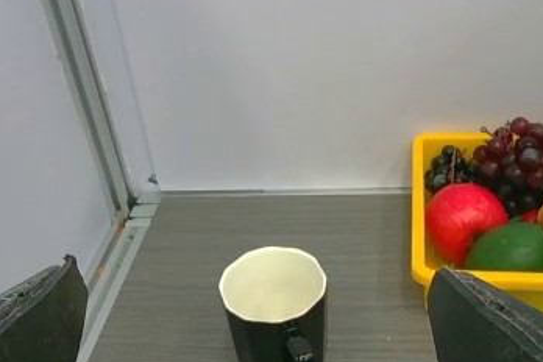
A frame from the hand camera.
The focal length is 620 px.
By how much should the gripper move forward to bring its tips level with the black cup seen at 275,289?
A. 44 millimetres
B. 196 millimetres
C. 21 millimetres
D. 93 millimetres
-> B. 196 millimetres
